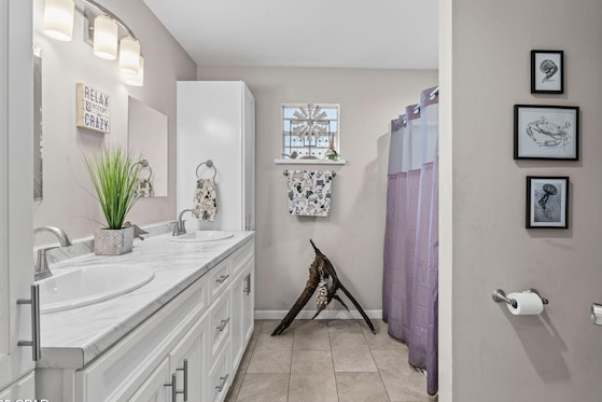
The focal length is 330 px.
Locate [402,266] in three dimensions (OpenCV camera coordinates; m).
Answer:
(0.84, 0.54, 2.64)

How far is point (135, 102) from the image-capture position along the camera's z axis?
2099mm

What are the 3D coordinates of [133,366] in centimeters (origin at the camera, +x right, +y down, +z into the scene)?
(-44, 43, 88)

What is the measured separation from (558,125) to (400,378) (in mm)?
1745

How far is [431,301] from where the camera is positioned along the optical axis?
74.5 inches

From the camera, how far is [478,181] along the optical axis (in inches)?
51.0

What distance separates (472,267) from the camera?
1305mm

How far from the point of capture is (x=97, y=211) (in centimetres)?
175

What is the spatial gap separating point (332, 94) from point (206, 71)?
123 cm

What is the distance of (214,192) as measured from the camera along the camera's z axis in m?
2.68

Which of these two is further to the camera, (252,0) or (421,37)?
(421,37)

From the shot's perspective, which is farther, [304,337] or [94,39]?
[304,337]

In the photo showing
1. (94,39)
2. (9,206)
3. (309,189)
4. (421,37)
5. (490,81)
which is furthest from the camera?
(309,189)

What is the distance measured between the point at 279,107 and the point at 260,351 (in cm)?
217

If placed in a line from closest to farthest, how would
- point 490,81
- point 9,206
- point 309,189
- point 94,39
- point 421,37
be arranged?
point 9,206 < point 490,81 < point 94,39 < point 421,37 < point 309,189

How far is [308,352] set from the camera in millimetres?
2496

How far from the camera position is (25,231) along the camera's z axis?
58 centimetres

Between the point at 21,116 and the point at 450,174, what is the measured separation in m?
1.32

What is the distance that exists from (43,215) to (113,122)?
71 centimetres

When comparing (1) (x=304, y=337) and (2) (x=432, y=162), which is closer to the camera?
(2) (x=432, y=162)

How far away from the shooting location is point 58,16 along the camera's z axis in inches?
53.7

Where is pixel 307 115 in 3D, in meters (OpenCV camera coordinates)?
(0.07, -0.84, 3.18)

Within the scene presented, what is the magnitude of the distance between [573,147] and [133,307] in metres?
1.66
